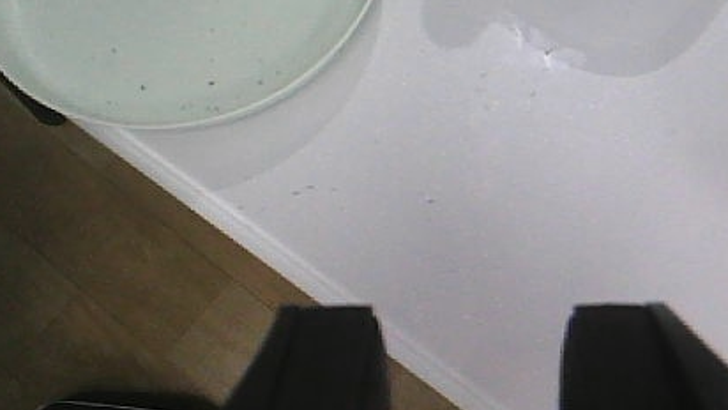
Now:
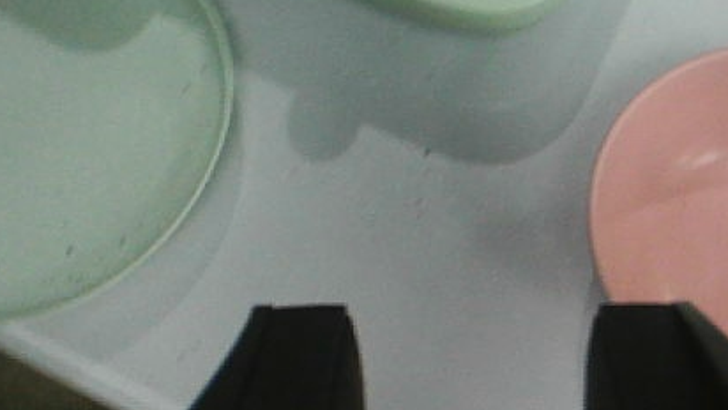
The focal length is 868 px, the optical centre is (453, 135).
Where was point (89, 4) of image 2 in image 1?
out of view
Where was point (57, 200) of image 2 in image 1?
[207, 36]
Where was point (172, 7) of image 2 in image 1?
out of view
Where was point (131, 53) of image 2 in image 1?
out of view
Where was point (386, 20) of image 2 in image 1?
out of view
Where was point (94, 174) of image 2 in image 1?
[244, 19]
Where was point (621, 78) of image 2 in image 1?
out of view
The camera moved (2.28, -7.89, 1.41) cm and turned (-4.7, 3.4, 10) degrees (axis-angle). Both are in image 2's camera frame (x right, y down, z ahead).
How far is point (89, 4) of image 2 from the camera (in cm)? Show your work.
Same point in image 1: out of view, so can't triangulate
Estimated depth: about 38.6 cm
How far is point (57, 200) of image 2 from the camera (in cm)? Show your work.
Same point in image 1: (207, 36)
Lens distortion: small
Corrected for the turn = (207, 36) rotated by (4.7, -3.4, -10) degrees = (127, 11)
Disparity in y = 11 - 200 = -189 px
Pixels from centre = 11 - 135 = -124 px
Depth = (focal length * move down - pixels from centre * move ahead) / disparity = (868 * (-7.89) - (-124) * 1.41) / (-189) = (-6848.52 - (-174.84)) / (-189) = -6673.68 / (-189) = 35.3 cm
